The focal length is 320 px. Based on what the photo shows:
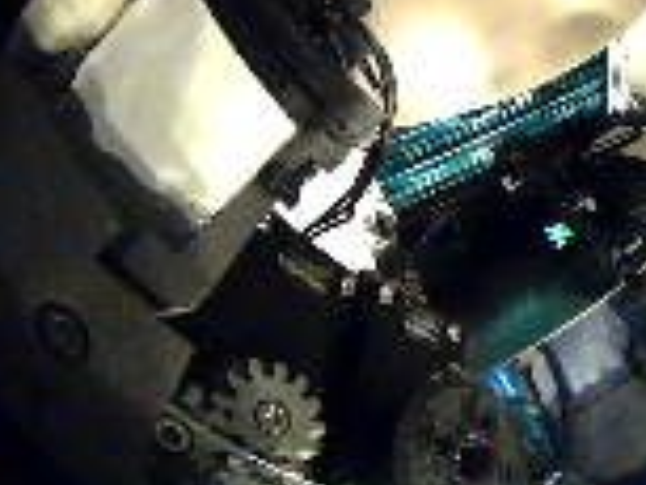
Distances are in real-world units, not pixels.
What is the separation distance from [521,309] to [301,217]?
0.756ft

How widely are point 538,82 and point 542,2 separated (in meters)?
0.073

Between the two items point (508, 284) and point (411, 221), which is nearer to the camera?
point (508, 284)

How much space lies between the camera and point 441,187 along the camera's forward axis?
1.218 ft

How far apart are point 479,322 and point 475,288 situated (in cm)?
5.0

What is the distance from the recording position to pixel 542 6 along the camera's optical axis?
14.8cm

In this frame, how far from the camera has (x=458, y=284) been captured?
0.389m

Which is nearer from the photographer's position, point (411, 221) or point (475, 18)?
point (475, 18)

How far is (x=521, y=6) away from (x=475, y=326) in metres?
0.312

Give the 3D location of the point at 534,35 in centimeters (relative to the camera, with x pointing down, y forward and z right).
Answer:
(-14.3, 16.8, 15.4)

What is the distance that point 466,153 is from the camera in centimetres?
33.5

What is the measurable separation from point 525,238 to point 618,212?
0.392ft

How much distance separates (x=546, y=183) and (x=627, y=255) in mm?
111

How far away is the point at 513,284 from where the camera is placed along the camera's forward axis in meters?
0.337

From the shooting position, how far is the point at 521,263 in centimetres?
34.8

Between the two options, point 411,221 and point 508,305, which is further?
point 411,221

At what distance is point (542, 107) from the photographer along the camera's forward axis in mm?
293

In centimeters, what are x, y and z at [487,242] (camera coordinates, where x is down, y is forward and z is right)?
(1.3, 40.0, 20.3)

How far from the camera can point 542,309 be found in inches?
11.39

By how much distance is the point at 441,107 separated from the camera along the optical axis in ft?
0.707

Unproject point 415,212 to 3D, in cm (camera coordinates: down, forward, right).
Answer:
(-3.2, 39.7, 11.0)
